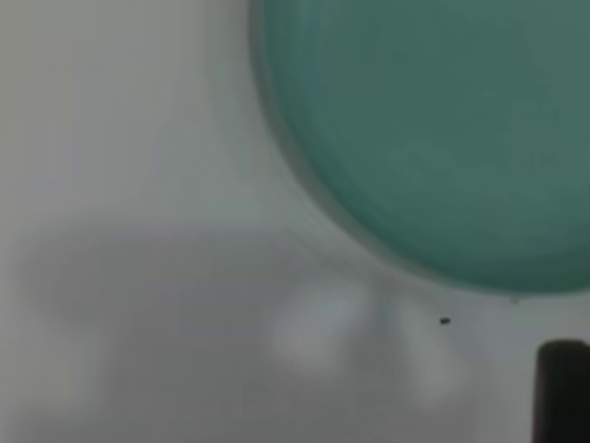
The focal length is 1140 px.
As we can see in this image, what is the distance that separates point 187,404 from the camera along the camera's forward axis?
41.4 cm

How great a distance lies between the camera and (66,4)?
41.8 cm

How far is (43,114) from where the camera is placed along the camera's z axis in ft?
1.366

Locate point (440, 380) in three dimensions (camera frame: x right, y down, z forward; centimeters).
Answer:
(5.3, 5.9, 41.9)

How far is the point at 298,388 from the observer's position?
1.365 feet

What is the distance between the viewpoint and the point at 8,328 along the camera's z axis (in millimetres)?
412

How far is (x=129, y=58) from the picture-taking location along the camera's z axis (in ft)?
1.373

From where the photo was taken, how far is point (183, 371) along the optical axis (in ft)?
1.360

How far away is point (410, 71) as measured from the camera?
1.382 ft

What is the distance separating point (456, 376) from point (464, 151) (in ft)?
0.274

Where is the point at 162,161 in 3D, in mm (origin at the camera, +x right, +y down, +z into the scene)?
(-47, -22, 417)

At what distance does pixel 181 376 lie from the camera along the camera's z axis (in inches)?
16.31

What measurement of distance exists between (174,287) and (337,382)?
6.8 centimetres

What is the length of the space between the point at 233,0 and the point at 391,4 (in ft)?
0.192

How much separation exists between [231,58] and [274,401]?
0.125 metres

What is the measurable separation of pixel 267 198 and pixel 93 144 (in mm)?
64

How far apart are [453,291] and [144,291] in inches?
4.40

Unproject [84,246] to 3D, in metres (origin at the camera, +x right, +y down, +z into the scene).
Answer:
(-0.074, 0.009, 0.415)
